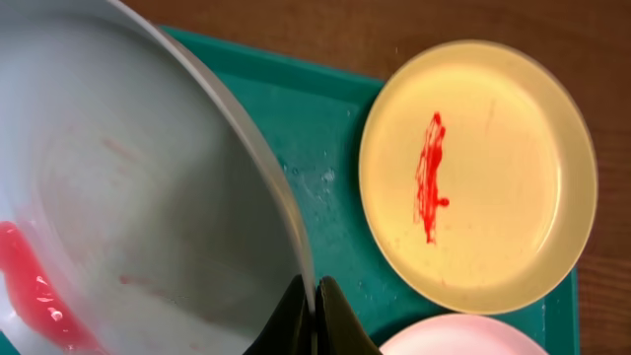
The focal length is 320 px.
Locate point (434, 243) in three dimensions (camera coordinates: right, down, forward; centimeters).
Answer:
(8.7, 4.8, 22.8)

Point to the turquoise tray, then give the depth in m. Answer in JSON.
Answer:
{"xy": [325, 128], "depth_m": 0.235}

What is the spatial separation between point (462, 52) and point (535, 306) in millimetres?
202

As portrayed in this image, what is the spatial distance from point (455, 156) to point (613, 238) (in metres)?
0.173

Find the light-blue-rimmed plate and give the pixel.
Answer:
[137, 197]

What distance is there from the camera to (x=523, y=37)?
1.009 ft

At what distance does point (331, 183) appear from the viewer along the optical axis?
8.94 inches

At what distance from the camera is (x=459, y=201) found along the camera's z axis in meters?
0.239

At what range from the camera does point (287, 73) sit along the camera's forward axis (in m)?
0.231

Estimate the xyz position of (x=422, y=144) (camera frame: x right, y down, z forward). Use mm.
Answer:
(81, -23, 236)

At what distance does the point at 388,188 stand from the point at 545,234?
13.4 cm

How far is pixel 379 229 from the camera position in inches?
8.48

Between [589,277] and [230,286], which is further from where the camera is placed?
[589,277]

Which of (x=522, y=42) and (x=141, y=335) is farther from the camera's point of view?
(x=522, y=42)

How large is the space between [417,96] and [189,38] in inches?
6.50

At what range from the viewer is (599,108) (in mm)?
310

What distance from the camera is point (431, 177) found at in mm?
235

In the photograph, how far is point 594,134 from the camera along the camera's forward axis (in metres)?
0.301

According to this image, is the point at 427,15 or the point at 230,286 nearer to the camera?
the point at 230,286
